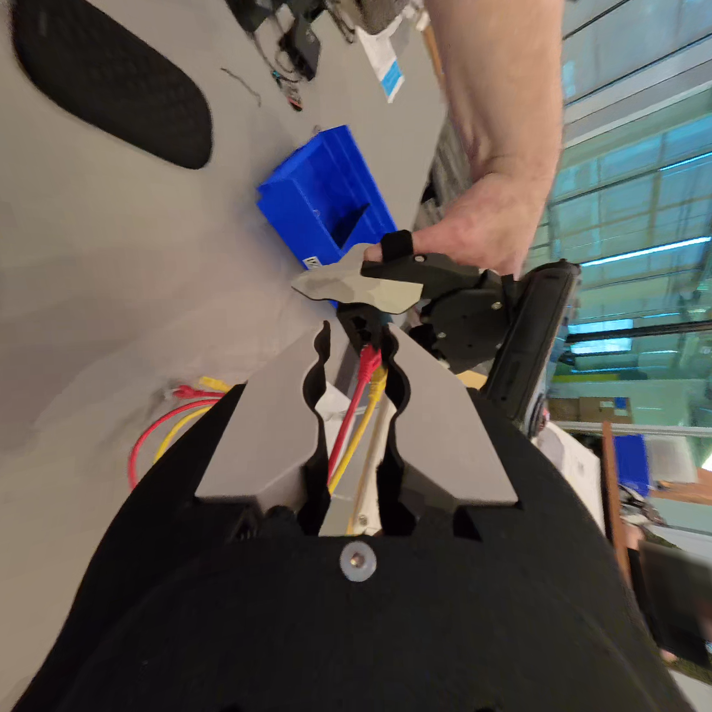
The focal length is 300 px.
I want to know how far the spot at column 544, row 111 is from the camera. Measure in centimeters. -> 18.8
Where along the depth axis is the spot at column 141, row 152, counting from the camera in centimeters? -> 36.1
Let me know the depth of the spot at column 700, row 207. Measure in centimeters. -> 447.4
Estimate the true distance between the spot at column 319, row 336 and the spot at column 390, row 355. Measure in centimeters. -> 3.1
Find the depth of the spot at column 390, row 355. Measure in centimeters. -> 12.8
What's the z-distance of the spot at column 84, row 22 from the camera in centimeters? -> 31.2
